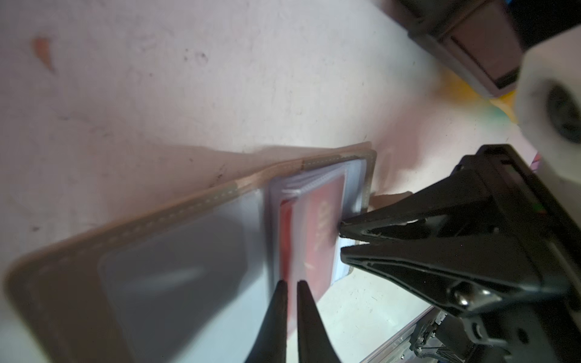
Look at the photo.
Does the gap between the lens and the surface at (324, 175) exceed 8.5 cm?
Yes.
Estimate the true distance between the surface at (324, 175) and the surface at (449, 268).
7.0 cm.
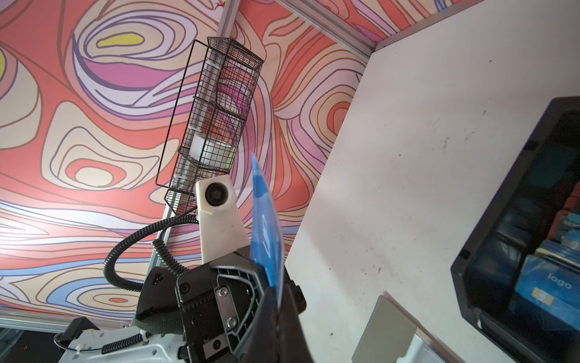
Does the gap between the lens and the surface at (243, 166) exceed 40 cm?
Yes.
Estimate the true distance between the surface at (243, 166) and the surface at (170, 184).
20.4 cm.
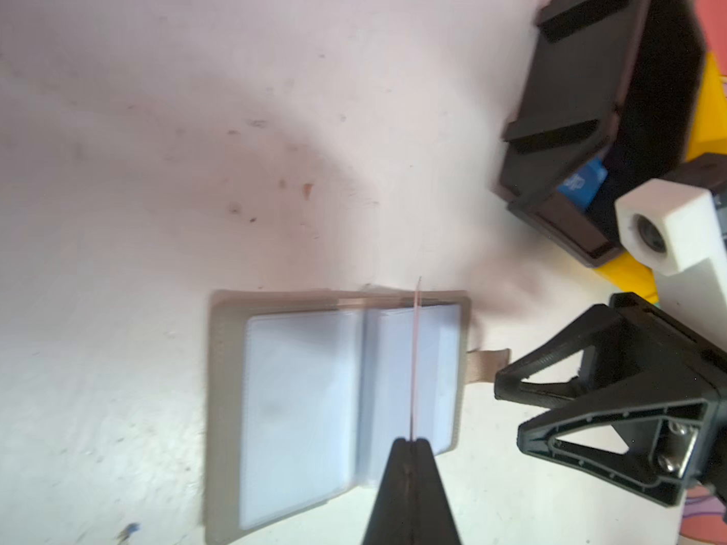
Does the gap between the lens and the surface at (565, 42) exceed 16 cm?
Yes.
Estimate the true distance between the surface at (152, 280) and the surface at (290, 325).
6.0 cm.
